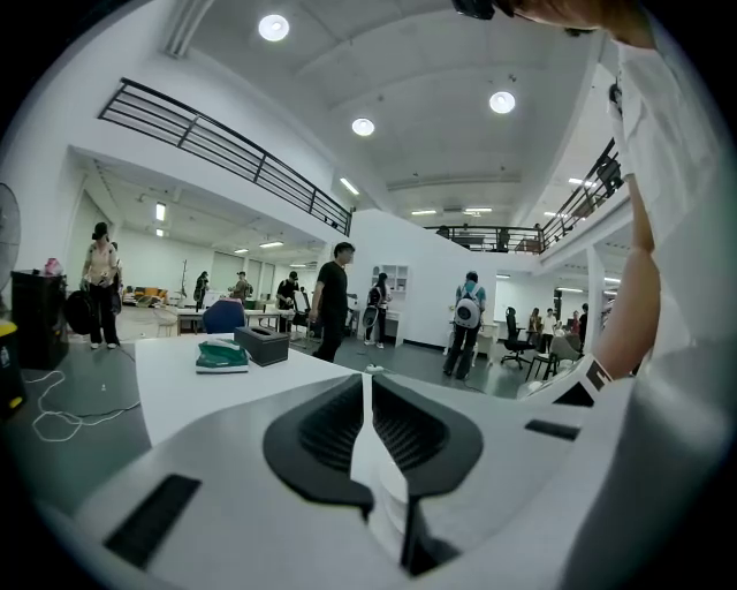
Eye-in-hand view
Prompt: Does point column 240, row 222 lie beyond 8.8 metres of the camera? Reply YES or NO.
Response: NO

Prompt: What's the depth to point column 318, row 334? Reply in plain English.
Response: About 3.99 metres from the camera.

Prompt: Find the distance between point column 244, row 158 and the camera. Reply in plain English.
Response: I'd estimate 2.49 metres.

